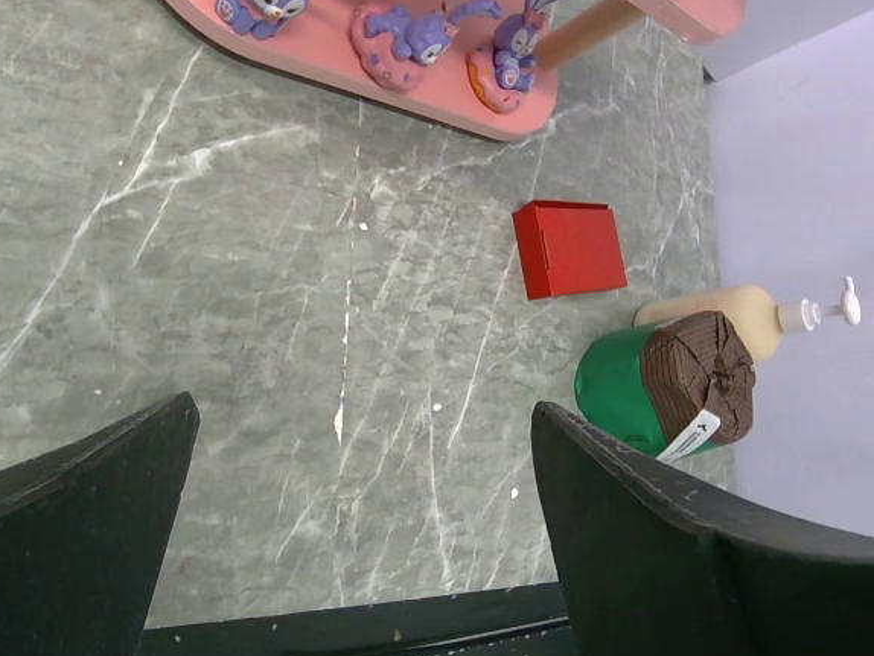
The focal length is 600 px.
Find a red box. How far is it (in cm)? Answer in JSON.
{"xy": [571, 256], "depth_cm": 53.7}
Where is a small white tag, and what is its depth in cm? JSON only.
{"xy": [707, 423], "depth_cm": 46.7}
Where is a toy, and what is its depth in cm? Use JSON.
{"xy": [259, 2], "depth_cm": 32.3}
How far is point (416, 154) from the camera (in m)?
0.470
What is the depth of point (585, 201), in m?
0.614
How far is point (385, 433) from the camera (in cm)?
41.2
